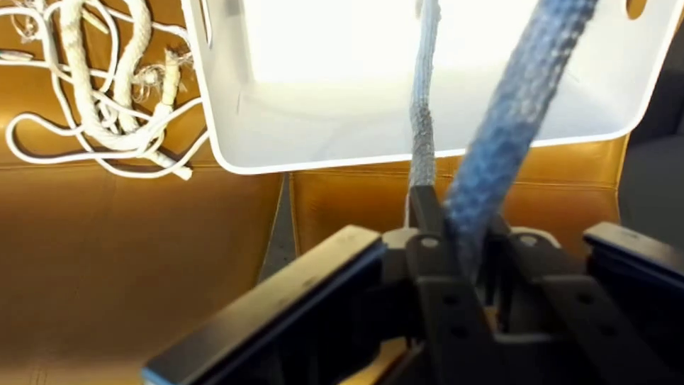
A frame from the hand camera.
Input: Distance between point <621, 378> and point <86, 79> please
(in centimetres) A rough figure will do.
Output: approximately 61 centimetres
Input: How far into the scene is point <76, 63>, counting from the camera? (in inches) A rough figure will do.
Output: approximately 22 inches
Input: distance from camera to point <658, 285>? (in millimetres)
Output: approximately 112 millimetres
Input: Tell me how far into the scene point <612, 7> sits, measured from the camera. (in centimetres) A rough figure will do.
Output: approximately 48 centimetres
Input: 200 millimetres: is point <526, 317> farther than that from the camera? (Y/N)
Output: N
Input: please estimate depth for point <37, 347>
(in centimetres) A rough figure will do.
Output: approximately 49 centimetres
